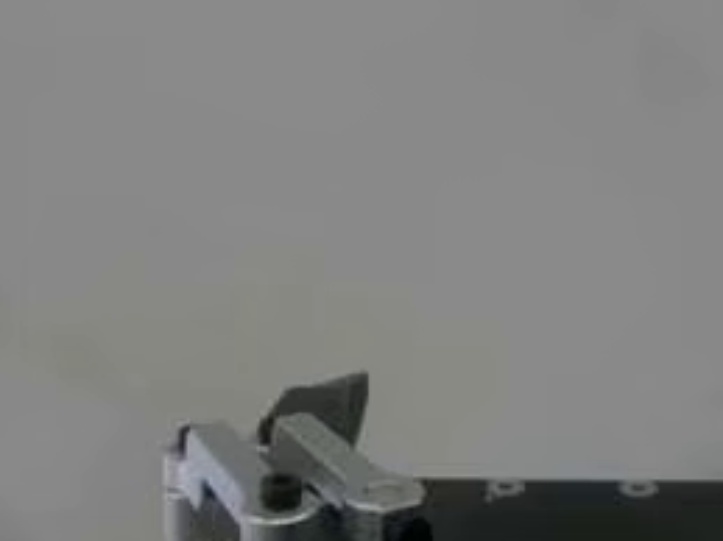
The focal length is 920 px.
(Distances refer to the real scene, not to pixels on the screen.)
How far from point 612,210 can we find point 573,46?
0.122m

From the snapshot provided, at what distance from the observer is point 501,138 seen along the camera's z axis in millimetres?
646

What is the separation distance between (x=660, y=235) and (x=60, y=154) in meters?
0.429

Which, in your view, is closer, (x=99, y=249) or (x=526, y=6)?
(x=526, y=6)

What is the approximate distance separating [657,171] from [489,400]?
0.684ft

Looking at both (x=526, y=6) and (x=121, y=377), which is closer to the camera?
(x=526, y=6)

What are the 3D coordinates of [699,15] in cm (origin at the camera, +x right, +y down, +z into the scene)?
(24.1, -18.2, 61.6)

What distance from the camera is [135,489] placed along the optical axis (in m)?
0.716

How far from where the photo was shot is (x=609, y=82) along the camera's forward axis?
63.1cm

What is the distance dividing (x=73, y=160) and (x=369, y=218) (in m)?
0.209

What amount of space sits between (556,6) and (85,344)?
0.412 meters

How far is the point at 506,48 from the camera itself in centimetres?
63.3

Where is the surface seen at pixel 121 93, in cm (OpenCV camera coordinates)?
(-16.4, -12.5, 66.3)

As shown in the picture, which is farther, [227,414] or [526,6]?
[227,414]

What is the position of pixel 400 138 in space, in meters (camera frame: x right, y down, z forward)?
(0.029, -0.094, 0.652)

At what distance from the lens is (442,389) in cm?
68.6

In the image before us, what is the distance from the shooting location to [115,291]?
0.689 m

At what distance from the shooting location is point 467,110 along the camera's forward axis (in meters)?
0.644

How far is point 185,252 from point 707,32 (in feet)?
1.327

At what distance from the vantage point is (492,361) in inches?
26.72

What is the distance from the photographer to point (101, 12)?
2.148 feet
